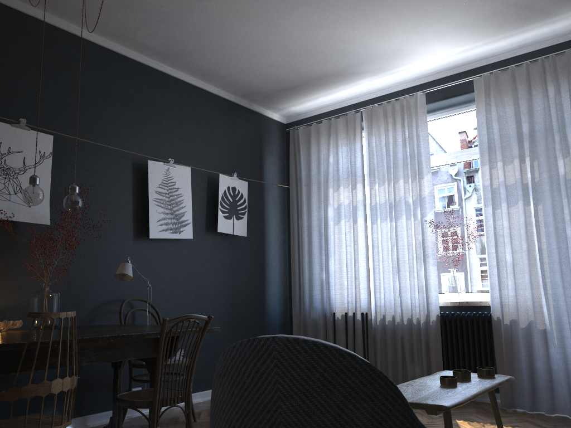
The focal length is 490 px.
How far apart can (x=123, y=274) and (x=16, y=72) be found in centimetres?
160

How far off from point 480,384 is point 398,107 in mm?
3369

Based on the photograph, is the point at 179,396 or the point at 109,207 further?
the point at 109,207

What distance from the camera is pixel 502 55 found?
437cm

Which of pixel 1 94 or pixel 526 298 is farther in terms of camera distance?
pixel 526 298

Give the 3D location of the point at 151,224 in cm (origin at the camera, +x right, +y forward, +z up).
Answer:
(-111, 410, -2)

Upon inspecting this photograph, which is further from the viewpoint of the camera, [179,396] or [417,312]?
[417,312]

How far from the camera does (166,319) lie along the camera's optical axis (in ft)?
7.80

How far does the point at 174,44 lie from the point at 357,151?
2.04 m

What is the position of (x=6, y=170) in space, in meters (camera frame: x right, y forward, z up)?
(-1.83, 3.24, 0.33)

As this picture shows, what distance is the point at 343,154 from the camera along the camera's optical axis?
5.12 metres

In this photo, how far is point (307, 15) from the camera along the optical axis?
12.2 feet

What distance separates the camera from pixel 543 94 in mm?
3957

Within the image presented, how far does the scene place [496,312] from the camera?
4013 mm

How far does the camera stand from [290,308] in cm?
554

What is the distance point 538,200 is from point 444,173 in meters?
1.09

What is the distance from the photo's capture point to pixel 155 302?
4153mm

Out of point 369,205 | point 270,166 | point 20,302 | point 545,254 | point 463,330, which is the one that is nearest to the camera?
point 20,302

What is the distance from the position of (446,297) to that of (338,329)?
110 cm

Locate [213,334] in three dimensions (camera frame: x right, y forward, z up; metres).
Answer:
(-0.67, 4.63, -1.06)

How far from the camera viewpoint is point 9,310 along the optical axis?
3246 mm

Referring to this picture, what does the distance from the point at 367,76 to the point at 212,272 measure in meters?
2.40

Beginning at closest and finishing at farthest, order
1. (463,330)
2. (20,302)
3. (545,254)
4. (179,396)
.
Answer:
(179,396)
(20,302)
(545,254)
(463,330)
